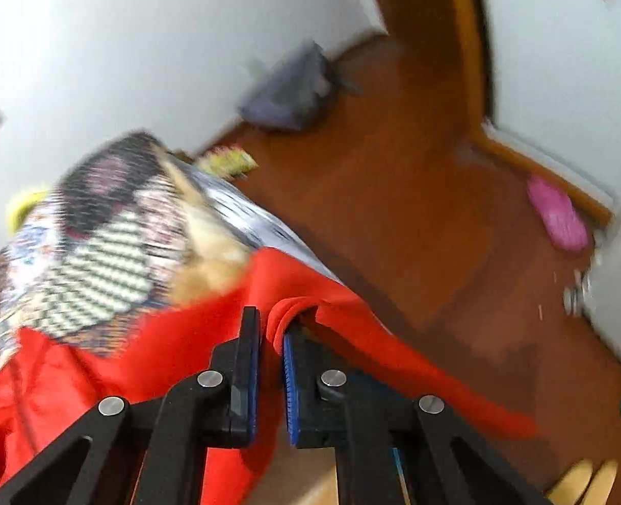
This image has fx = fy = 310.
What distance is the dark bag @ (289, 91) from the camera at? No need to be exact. 1.20 m
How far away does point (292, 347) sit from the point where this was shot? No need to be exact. 0.09 m
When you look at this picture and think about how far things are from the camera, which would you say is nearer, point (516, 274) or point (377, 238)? point (516, 274)
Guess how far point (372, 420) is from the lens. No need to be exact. 0.06 m
